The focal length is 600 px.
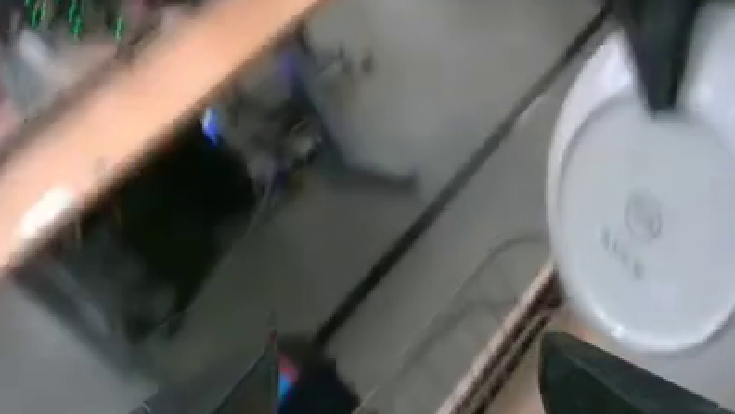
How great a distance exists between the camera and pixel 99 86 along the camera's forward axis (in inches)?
87.58

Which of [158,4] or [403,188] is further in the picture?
[158,4]

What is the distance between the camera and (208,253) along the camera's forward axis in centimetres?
245.7

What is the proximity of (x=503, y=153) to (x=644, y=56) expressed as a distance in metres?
1.99

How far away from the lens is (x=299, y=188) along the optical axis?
2.63 metres

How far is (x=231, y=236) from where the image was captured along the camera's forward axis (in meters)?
2.56

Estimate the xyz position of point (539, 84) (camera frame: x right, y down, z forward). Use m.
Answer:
(0.683, -0.483, 2.450)

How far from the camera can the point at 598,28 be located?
2.56 meters

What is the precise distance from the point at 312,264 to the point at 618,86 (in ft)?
6.43

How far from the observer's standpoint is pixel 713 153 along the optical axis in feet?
0.85

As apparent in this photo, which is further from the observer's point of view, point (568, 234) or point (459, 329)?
point (459, 329)

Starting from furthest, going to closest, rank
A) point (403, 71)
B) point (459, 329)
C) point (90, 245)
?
point (403, 71) > point (90, 245) > point (459, 329)

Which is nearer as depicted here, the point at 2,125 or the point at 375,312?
the point at 375,312

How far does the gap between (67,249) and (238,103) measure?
4.682 ft

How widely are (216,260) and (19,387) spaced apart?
998 millimetres

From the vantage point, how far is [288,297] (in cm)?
214.0

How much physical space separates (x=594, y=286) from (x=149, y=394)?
199.8 centimetres

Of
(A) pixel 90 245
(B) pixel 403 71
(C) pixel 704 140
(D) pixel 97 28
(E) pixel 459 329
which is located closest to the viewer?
(C) pixel 704 140

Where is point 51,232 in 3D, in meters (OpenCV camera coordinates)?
(-0.808, 0.067, 1.513)

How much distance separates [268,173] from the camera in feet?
8.92

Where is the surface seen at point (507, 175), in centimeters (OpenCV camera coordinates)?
(48.9, -10.6, 212.9)

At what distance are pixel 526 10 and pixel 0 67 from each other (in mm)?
2267

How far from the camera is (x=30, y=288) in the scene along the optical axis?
5.839 feet
